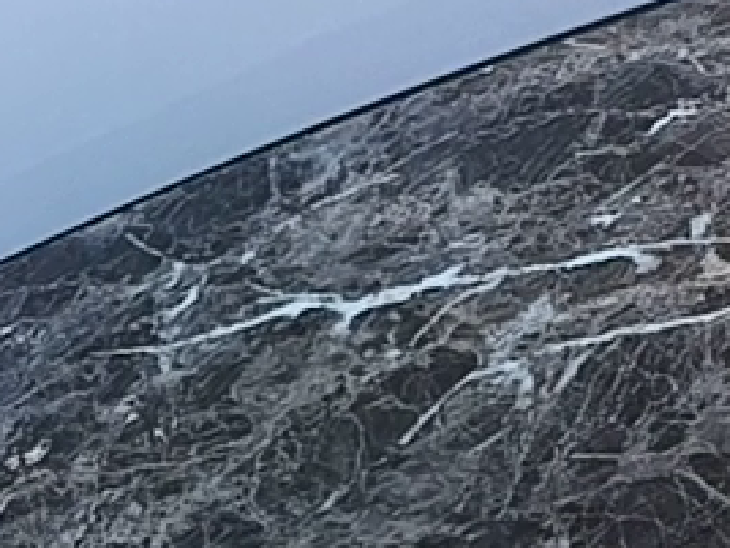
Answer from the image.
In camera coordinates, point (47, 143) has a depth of 54.6 cm.
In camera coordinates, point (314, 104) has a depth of 54.3 cm.
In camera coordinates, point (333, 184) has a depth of 48.3 cm.
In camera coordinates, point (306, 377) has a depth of 39.8 cm.
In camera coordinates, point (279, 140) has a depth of 55.6 cm.
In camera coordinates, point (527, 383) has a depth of 35.2 cm.
